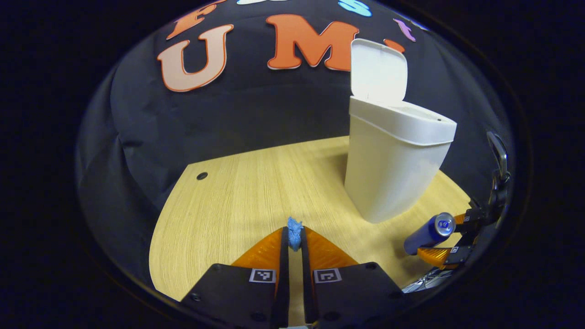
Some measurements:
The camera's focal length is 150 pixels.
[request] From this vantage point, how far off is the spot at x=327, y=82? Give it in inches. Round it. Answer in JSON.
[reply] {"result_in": 11}
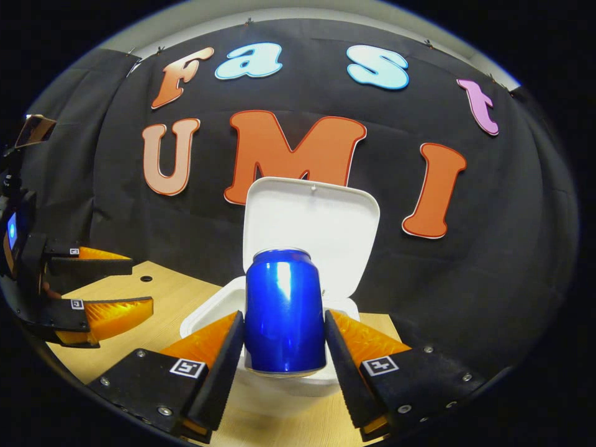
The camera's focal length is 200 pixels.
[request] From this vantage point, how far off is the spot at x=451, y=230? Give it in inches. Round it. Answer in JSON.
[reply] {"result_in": 18}
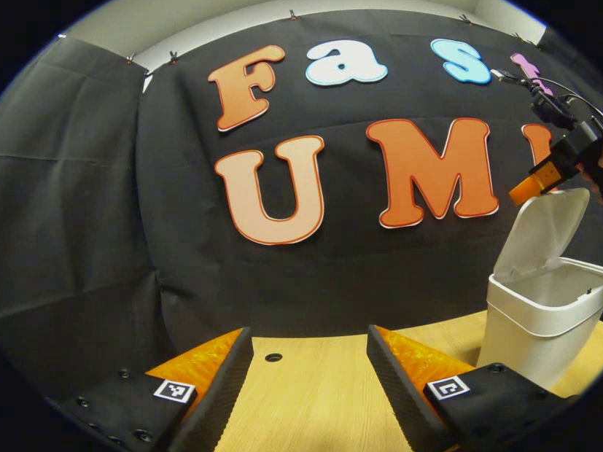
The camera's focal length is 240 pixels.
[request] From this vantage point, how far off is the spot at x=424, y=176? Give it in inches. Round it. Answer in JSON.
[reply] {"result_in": 20}
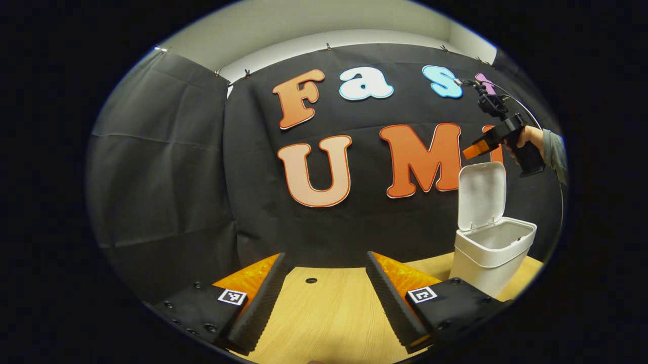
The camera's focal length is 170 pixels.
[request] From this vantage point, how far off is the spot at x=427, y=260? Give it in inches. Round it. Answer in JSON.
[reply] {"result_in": 21}
